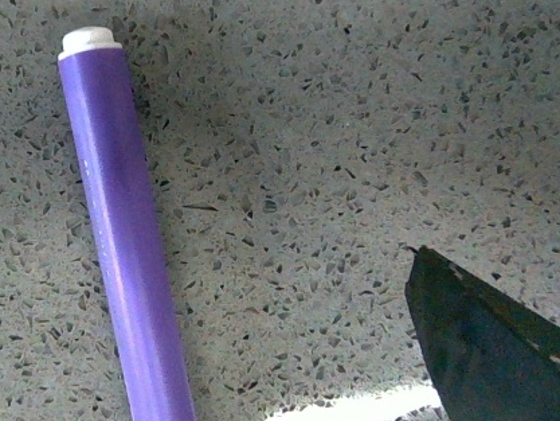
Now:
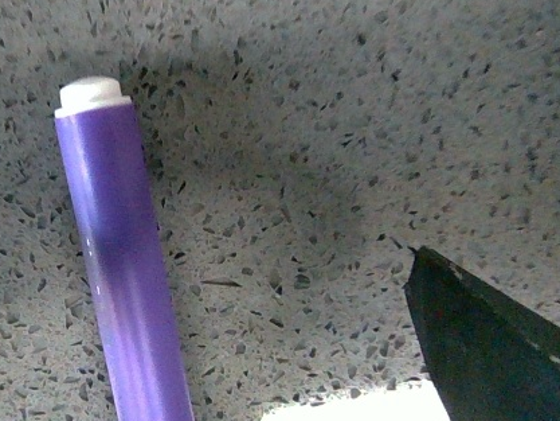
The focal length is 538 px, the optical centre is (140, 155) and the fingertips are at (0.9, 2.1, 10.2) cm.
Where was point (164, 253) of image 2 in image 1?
[151, 181]
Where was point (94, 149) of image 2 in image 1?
[94, 96]
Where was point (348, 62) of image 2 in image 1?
[307, 18]
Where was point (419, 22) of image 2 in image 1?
out of view
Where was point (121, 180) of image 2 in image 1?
[116, 123]
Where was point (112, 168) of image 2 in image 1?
[109, 113]
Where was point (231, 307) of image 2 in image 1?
[209, 228]
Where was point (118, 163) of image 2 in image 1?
[114, 108]
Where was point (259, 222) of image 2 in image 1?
[232, 155]
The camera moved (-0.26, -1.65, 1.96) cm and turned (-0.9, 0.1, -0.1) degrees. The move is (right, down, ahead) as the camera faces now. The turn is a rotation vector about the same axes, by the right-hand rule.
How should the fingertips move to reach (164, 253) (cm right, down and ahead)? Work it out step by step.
Same point in image 1: (151, 181)
Lens distortion: small
Corrected for the turn = (151, 181) rotated by (0.9, -0.1, 0.1) degrees = (150, 173)
Parallax in y = 173 - 253 = -80 px
Pixels from centre = 173 - 155 = 18 px
Depth = (focal length × move down - pixels from centre × move ahead) / parallax = (538 × (-1.65) - 18 × 1.96) / (-80) = (-887.7 - 35.28) / (-80) = -922.98 / (-80) = 11.5 cm
Right of the camera = (x - centre x) × depth / focal length = (164 - 140) × 11.5 / 538 = 0.5 cm
Down from the camera = (y - centre y) × depth / focal length = (253 - 155) × 11.5 / 538 = 2.1 cm
Offset = (right, down, depth) - fingertips = (0.5, 2.1, 11.5) - (0.9, 2.1, 10.2) = (-0.4, 0.0, 1.3) cm
Between the fingers? maybe
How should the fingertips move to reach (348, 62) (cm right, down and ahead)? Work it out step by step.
Same point in image 1: (307, 18)
Lens distortion: small
Corrected for the turn = (307, 18) rotated by (0.9, -0.1, 0.1) degrees = (307, 9)
Parallax in y = 9 - 62 = -53 px
Pixels from centre = 9 - 155 = -146 px
Depth = (focal length × move down - pixels from centre × move ahead) / parallax = (538 × (-1.65) - (-146) × 1.96) / (-53) = (-887.7 - (-286.16)) / (-53) = -601.54 / (-53) = 11.3 cm
Right of the camera = (x - centre x) × depth / focal length = (348 - 140) × 11.3 / 538 = 4.4 cm
Down from the camera = (y - centre y) × depth / focal length = (62 - 155) × 11.3 / 538 = -2.0 cm
Offset = (right, down, depth) - fingertips = (4.4, -2.0, 11.3) - (0.9, 2.1, 10.2) = (3.5, -4.1, 1.1) cm
Between the fingers? no
